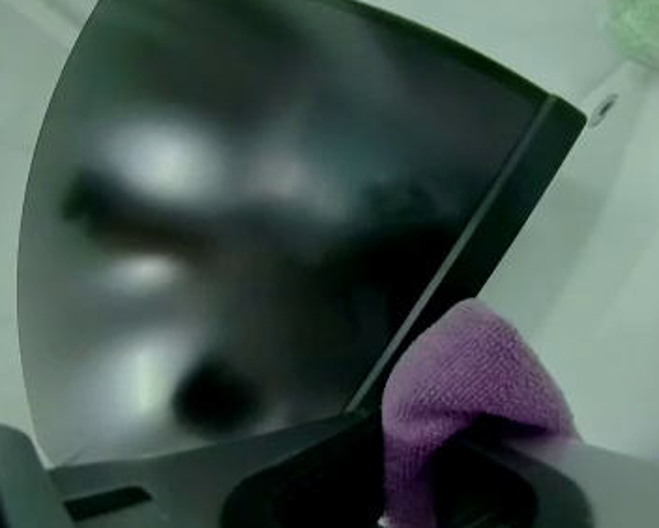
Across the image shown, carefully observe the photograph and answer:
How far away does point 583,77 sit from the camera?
1.210 feet

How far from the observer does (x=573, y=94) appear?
41.5 cm

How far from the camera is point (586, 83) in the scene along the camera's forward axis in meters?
0.370

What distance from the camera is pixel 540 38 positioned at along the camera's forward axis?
0.386 m

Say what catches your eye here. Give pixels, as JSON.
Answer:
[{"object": "cloth", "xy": [457, 394]}]

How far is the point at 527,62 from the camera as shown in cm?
45.9

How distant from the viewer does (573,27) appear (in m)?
0.310
